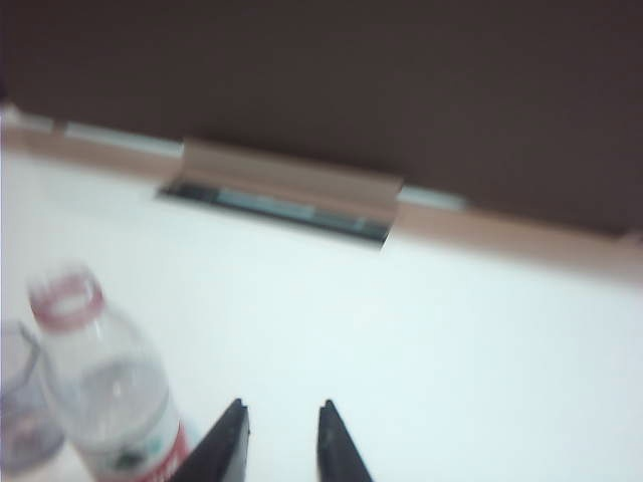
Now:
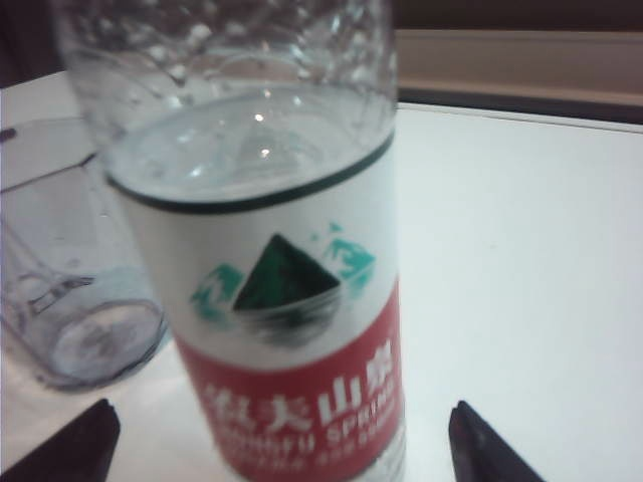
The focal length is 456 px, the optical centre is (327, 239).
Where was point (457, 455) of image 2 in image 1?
on the gripper
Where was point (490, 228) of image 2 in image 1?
[263, 330]
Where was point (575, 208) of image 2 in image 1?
[313, 311]
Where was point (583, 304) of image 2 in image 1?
[297, 384]
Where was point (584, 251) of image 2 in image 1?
[308, 345]
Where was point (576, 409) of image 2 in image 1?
[275, 448]
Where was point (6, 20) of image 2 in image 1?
out of view
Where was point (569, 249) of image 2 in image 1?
[301, 344]
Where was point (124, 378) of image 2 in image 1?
[35, 462]
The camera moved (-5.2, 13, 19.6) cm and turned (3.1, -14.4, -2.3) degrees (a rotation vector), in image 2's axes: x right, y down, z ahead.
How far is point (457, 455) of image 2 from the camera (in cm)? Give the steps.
Same point in image 1: it moves with the camera, so can't triangulate
Depth by eye ≈ 9.3 cm
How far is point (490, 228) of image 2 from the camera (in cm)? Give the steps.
Same point in image 1: (263, 330)
Lens distortion: small
Without the rotation = (263, 330) rotated by (-3.1, 14.4, 2.3) degrees = (374, 355)
Shift in y = 355 - 228 = 127 px
Pixels from centre = 355 - 239 = 116 px
Depth = (focal length · move down - pixels from centre · move ahead) / shift = (456 · 13 - 116 · 19.6) / 127 = (5928 - 2273.6) / 127 = 3654.4 / 127 = 28.8 cm
